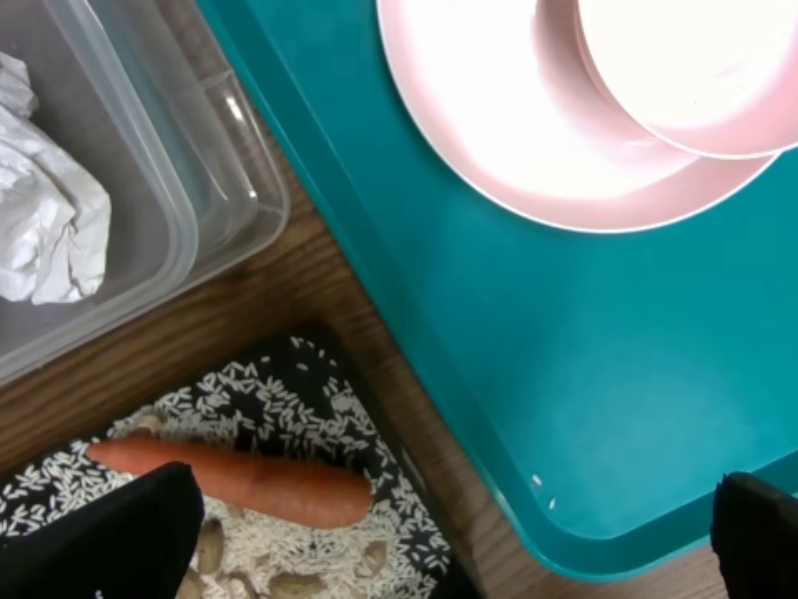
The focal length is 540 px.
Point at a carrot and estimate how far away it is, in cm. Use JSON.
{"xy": [315, 496], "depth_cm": 24.5}
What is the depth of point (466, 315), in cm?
25.6
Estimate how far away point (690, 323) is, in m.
0.26
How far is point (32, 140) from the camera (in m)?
0.19
